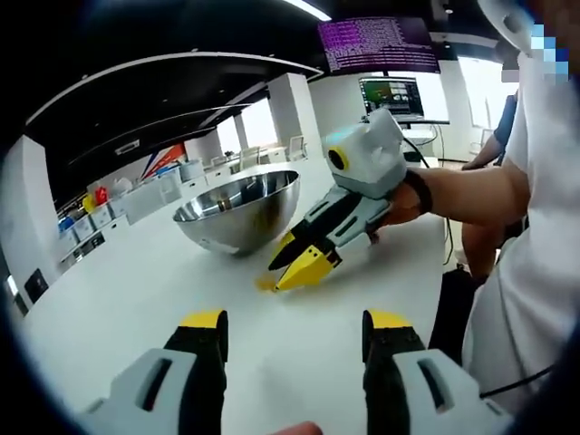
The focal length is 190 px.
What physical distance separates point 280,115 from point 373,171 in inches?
180.41

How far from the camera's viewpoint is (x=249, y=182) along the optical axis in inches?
13.23

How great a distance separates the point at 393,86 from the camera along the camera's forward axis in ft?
2.331

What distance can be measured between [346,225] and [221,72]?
4090 mm

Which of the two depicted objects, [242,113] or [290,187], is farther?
[242,113]

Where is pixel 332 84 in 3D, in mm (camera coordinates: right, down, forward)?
(852, -3360, 3765)

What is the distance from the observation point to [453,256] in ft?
3.427

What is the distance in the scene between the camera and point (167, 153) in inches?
229.93

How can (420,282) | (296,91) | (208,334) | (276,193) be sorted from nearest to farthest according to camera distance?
(208,334), (420,282), (276,193), (296,91)

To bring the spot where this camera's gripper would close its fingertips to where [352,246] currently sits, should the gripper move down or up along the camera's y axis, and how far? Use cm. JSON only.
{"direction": "up", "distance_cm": 2.8}

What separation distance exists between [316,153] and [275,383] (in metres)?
4.581

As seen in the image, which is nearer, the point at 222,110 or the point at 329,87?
the point at 329,87

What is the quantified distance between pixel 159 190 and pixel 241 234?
4.491 feet

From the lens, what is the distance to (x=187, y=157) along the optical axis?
5.996m

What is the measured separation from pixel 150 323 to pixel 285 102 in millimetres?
4576

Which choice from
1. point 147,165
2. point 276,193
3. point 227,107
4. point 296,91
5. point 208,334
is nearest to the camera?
point 208,334

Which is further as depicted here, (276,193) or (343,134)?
(276,193)

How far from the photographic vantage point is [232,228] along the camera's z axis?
19.8 centimetres

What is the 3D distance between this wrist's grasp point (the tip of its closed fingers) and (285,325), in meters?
0.051

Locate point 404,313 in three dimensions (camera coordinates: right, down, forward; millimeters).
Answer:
(92, 78, 132)

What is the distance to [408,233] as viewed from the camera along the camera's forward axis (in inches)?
9.19

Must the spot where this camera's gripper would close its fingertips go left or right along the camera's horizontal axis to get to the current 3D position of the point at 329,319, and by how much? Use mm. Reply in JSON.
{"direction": "right", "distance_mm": 30}

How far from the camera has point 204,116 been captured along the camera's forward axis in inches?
190.29

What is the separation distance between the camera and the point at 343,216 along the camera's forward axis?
0.212 m

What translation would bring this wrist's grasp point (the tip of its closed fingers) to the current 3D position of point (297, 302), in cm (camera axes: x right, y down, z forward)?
(0.3, 2.8, 5.2)

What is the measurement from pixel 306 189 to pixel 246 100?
5459 millimetres

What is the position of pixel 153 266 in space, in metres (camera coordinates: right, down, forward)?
(-0.289, 0.090, 0.298)
